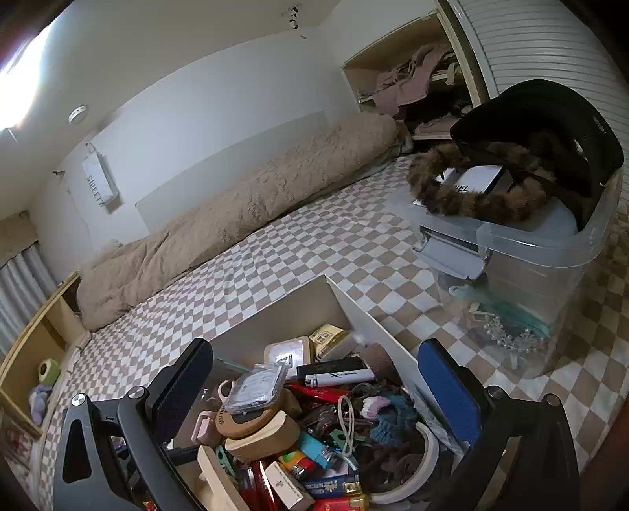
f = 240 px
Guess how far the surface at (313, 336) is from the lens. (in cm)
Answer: 35 cm.
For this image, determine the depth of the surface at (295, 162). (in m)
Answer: 0.98 m.
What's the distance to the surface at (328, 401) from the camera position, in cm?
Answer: 23 cm.
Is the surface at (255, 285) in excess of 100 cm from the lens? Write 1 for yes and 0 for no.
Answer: 0
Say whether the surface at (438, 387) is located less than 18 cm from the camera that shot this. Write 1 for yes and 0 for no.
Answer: 1
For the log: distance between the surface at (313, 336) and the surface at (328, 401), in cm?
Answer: 13 cm.
